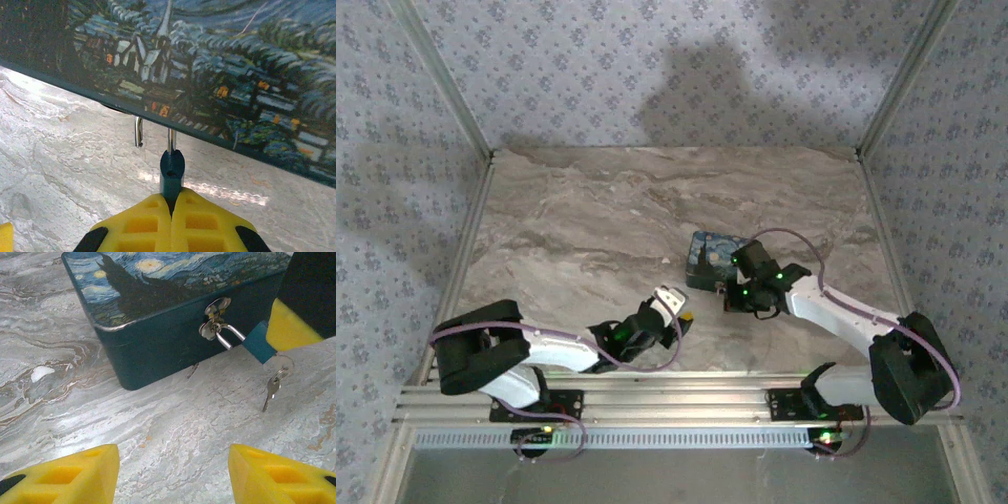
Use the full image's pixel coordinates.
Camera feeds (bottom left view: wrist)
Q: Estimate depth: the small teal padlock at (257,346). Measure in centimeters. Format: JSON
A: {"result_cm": 13.2}
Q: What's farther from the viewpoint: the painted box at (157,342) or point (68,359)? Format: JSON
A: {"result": "point (68,359)"}
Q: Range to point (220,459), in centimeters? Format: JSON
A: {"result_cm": 15.0}
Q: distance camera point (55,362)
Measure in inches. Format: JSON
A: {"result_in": 8.2}
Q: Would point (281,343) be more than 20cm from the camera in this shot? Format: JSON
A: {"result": false}
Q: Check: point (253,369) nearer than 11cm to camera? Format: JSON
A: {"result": false}
